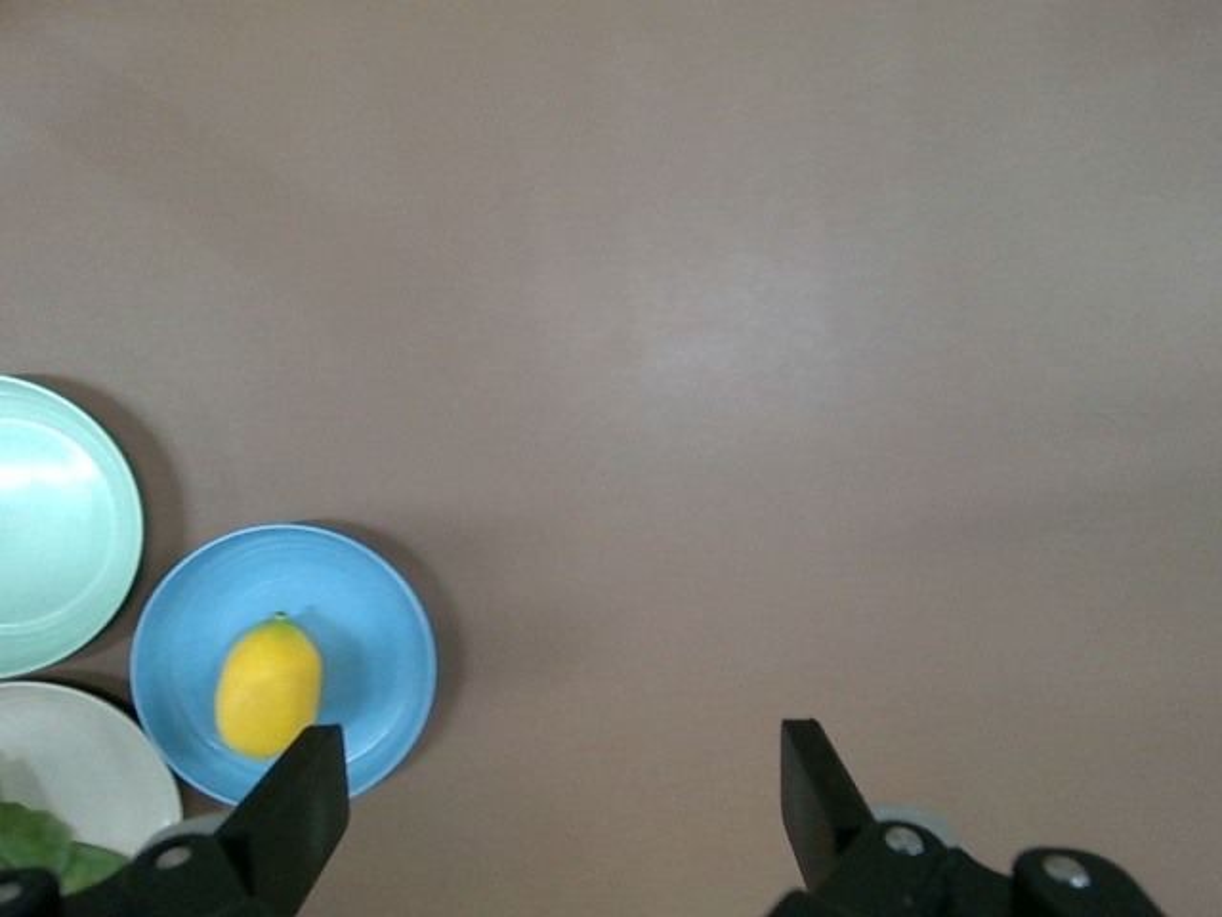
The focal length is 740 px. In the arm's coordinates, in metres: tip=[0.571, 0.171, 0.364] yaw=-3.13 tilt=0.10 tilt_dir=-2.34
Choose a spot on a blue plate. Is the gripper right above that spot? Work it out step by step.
Blue plate: pixel (340, 593)
Going straight down, the gripper lands at: (559, 521)
Gap right in the picture ≈ -0.154 m
Gap up in the picture ≈ -0.046 m
Picture right, in the arm's axes = (cos(yaw), sin(yaw)) = (cos(-3.13), sin(-3.13)) = (-1.000, -0.012)
Picture up, in the arm's axes = (-sin(yaw), cos(yaw)) = (0.012, -1.000)
Move = gap right × picture right + gap up × picture up = -0.154 × (-1.000, -0.012) + (-0.046) × (0.012, -1.000) = (0.153, 0.048) m
Goal = tip + move = (0.571, 0.171) + (0.153, 0.048) = (0.724, 0.219) m
Distance to move = √(0.153² + 0.048²) = 0.160 m
Lined up (within 0.02 m)? 0.160 ≥ 0.02, so no
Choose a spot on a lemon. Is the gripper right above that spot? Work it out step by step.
Lemon: pixel (270, 688)
Going straight down, the gripper lands at: (559, 521)
Gap right in the picture ≈ -0.183 m
Gap up in the picture ≈ -0.093 m
Picture right, in the arm's axes = (cos(yaw), sin(yaw)) = (cos(-3.13), sin(-3.13)) = (-1.000, -0.012)
Picture up, in the arm's axes = (-sin(yaw), cos(yaw)) = (0.012, -1.000)
Move = gap right × picture right + gap up × picture up = -0.183 × (-1.000, -0.012) + (-0.093) × (0.012, -1.000) = (0.182, 0.095) m
Goal = tip + move = (0.571, 0.171) + (0.182, 0.095) = (0.753, 0.266) m
Distance to move = √(0.182² + 0.095²) = 0.205 m
Lined up (within 0.02 m)? 0.205 ≥ 0.02, so no
